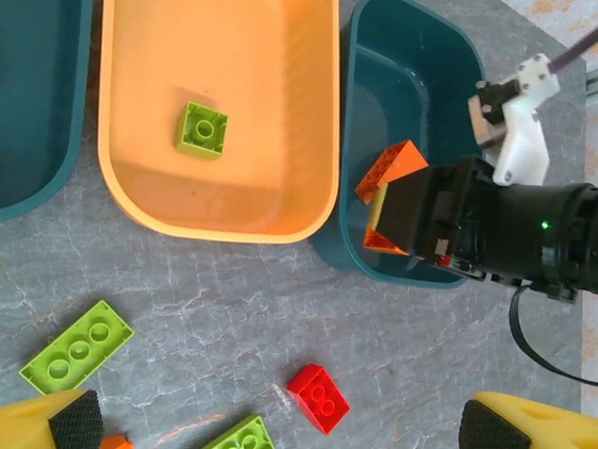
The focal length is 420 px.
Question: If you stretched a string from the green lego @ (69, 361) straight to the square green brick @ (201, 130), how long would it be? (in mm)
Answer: ~183 millimeters.

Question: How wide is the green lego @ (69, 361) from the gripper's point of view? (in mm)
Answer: ~31 millimeters.

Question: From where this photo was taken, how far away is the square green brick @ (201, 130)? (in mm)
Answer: ~309 millimeters.

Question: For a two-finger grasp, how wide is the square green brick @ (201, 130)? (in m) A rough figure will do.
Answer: ~0.03 meters.

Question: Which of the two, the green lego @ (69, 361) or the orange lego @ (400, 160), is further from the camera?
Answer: The orange lego.

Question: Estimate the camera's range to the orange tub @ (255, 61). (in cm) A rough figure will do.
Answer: ~35 centimeters.

